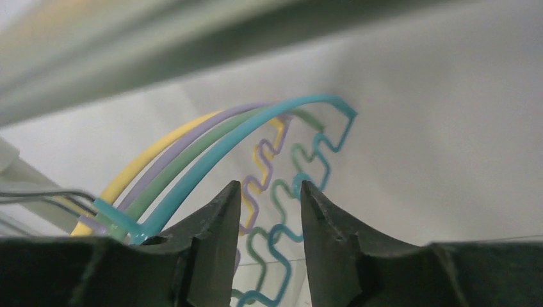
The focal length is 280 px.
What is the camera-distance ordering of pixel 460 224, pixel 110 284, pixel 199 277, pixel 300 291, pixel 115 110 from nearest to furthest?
pixel 110 284 < pixel 199 277 < pixel 115 110 < pixel 460 224 < pixel 300 291

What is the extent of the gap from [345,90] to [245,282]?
1.608ft

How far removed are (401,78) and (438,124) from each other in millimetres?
80

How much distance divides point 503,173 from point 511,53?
17.7 cm

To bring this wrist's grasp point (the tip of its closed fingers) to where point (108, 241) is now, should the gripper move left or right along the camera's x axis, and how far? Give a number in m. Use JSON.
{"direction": "left", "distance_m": 0.019}

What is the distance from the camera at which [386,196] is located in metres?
0.424

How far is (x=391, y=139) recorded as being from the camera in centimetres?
34.7

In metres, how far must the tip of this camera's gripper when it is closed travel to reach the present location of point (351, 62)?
0.197

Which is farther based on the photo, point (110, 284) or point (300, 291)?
point (300, 291)

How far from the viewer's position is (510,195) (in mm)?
386

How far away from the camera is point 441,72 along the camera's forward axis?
0.916ft

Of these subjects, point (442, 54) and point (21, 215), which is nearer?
point (442, 54)

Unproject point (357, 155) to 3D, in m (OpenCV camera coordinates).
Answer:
(0.114, 0.003, 0.375)

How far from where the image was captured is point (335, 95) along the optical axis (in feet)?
1.046

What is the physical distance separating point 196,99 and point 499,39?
0.325m

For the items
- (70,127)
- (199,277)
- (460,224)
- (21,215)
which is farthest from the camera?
(21,215)

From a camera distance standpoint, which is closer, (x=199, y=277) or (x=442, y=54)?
(x=199, y=277)

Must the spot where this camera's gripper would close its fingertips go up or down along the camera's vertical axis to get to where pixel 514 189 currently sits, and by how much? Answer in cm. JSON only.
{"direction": "down", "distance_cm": 3.3}

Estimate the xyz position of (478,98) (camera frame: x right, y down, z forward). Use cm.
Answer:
(21.9, -6.0, 29.3)

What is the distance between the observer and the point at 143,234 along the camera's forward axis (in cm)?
11.0

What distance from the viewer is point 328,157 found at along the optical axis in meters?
0.379

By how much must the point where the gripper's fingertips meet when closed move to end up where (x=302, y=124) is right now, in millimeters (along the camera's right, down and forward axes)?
(37, -53, 191)

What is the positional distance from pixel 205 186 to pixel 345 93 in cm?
28.4

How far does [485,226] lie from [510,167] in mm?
142

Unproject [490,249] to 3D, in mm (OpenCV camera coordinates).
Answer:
(26, 12, 33)

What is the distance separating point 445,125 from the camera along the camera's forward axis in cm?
32.2

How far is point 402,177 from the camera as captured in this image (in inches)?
15.41
